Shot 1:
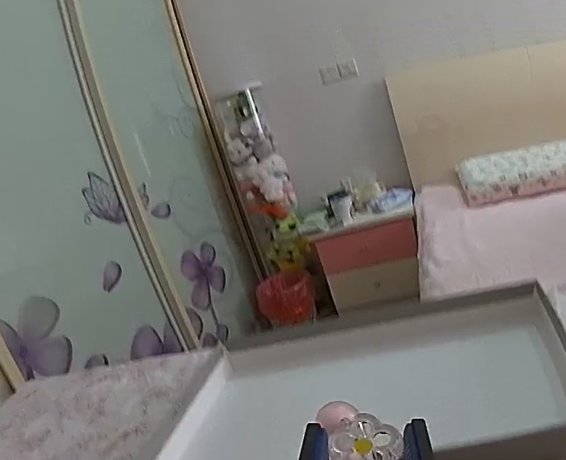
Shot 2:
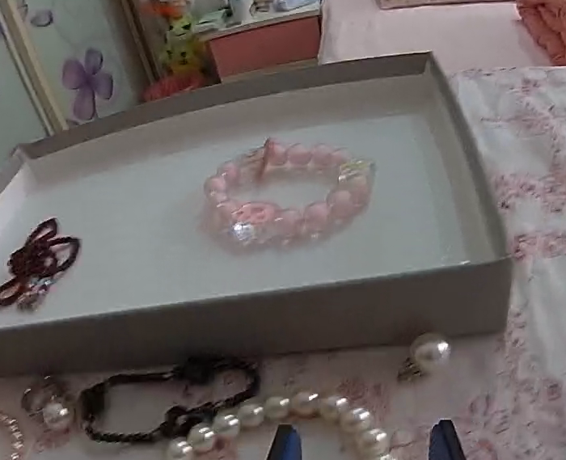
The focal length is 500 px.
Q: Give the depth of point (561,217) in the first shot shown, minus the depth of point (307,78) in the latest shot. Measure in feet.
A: 3.7 feet.
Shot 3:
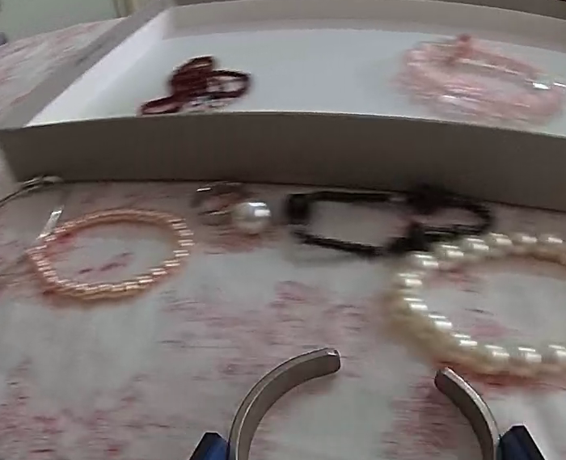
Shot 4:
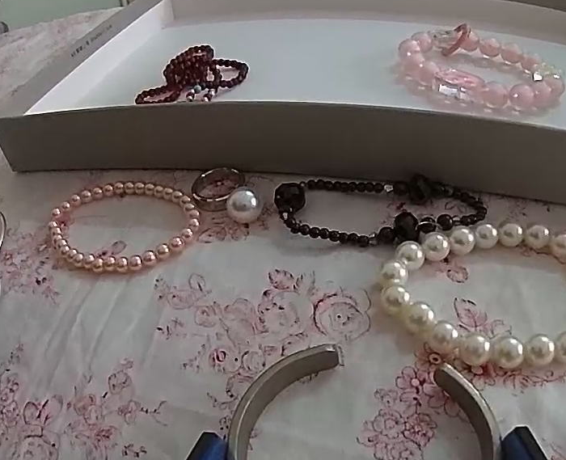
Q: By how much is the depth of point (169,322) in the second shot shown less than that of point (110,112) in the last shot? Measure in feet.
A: 0.1 feet.
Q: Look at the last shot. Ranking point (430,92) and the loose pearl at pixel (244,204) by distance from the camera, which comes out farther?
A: Point (430,92).
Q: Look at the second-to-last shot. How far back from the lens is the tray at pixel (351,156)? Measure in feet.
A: ~0.6 feet.
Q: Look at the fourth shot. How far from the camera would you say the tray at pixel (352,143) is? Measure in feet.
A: ~0.6 feet.
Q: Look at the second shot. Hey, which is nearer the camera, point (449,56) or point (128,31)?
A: Point (449,56).
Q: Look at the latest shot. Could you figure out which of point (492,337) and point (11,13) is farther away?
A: Point (11,13).
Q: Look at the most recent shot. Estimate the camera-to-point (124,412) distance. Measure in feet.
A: ~0.4 feet.
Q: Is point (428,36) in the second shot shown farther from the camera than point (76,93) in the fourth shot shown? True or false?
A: True.
